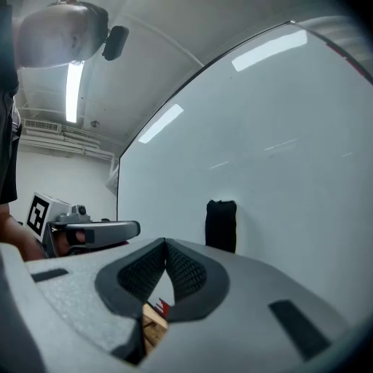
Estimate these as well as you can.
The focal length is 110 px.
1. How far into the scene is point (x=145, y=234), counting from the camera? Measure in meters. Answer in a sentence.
The camera is 0.428 meters from point (x=145, y=234).
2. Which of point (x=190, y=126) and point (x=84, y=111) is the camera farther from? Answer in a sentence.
It's point (x=84, y=111).
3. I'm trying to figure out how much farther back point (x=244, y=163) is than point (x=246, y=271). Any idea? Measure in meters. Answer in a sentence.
Point (x=244, y=163) sits 0.167 meters further back.
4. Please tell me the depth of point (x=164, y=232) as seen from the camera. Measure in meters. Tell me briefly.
0.353 meters.
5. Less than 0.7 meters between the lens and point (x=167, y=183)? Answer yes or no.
yes
